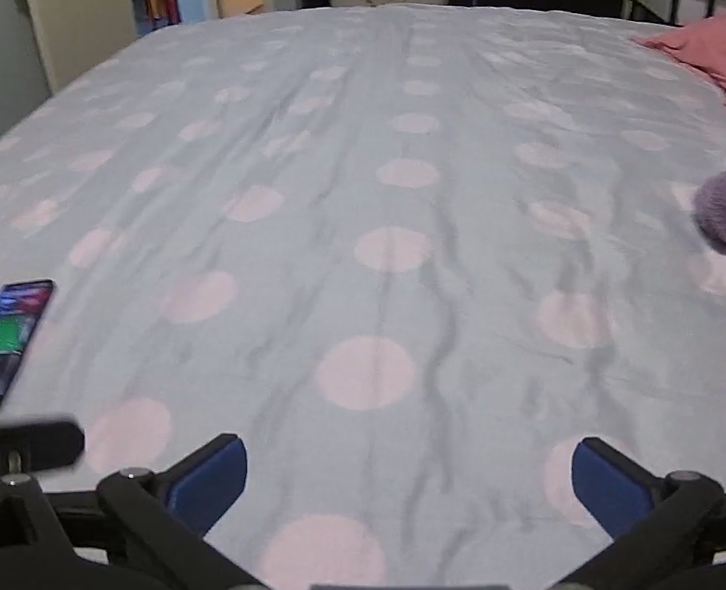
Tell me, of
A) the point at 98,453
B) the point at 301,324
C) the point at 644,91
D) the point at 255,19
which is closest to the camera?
the point at 98,453

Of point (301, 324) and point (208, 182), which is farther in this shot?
point (208, 182)

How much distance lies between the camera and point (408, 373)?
0.398 m

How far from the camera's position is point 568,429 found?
0.349 m

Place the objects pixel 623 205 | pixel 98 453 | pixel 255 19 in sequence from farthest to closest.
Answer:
1. pixel 255 19
2. pixel 623 205
3. pixel 98 453

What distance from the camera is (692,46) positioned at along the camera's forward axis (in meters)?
0.971

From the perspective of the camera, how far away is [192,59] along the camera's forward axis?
1121mm

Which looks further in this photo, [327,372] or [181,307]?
[181,307]

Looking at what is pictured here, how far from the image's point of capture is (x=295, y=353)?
0.421 m

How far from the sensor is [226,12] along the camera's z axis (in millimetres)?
3358

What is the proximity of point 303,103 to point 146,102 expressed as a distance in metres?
0.337

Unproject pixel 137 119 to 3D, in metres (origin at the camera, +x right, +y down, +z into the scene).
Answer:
(-0.398, -0.307, 0.864)

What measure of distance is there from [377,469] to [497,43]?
994 mm

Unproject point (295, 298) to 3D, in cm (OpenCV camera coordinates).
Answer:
(-5.8, 0.3, 46.8)

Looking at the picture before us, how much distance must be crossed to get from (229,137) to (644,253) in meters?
0.564

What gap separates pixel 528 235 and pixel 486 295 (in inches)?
4.06

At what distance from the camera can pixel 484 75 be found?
883 mm

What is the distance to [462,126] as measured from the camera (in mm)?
720

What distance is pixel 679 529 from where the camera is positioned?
6.5cm

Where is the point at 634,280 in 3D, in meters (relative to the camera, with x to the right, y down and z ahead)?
(0.250, -0.015, 0.461)

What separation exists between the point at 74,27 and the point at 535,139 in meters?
2.081

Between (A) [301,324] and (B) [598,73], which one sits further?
(B) [598,73]

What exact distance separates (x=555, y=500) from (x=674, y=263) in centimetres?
30.0
